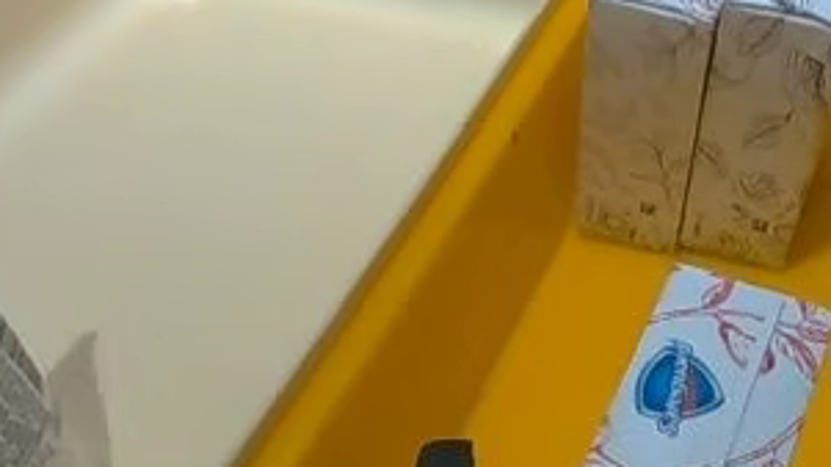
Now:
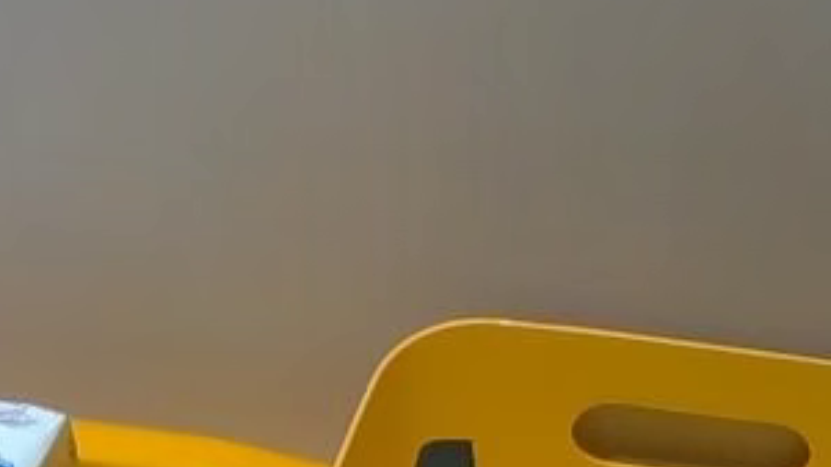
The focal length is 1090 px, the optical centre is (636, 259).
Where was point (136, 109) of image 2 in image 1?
out of view
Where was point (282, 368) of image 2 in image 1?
out of view
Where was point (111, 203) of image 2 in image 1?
out of view
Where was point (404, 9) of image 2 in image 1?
out of view
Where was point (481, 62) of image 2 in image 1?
out of view
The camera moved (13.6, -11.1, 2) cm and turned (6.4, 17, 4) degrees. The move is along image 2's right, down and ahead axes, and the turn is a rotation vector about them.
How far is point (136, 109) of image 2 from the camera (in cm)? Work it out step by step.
Match in image 1: out of view, so can't triangulate
Depth by eye: about 31.0 cm
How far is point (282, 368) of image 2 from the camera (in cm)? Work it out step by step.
Match in image 1: out of view, so can't triangulate
Depth by eye: about 37.6 cm
